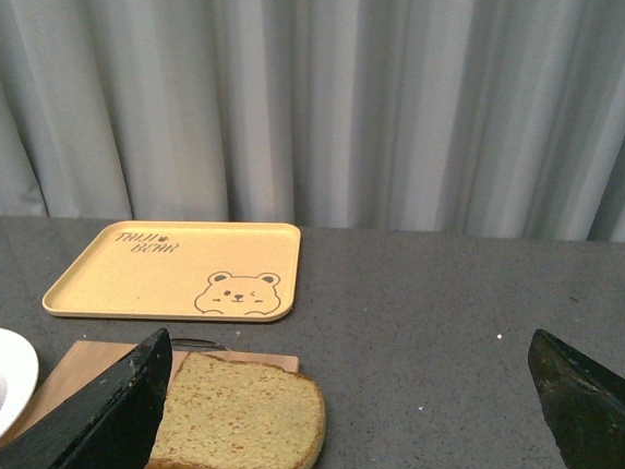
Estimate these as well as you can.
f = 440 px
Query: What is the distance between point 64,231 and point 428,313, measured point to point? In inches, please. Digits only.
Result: 23.0
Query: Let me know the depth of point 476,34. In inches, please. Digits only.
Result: 22.7
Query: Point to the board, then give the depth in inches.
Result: 99,358, 17.4 inches
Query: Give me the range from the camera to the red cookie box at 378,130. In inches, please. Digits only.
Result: not visible
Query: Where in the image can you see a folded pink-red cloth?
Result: not in frame
